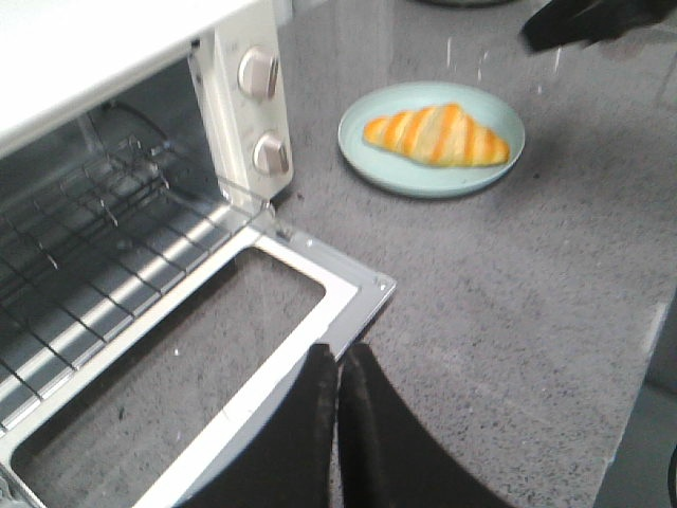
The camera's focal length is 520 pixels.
Which object lies further away from the lens, the point at 445,90 or the point at 509,284?
Answer: the point at 445,90
Which object lies further away from the lens, the point at 89,28 or the point at 292,262?
Answer: the point at 292,262
Which object lies further away from the lens, the point at 220,290 or the point at 215,89?
Answer: the point at 220,290
What depth would a depth sensor at the camera report for the point at 371,77? Round it. Spell it out.
Answer: twenty-eight inches
What's the straight distance from the point at 89,28 over to the point at 220,290? Round it. Spell it out.
Answer: nine inches
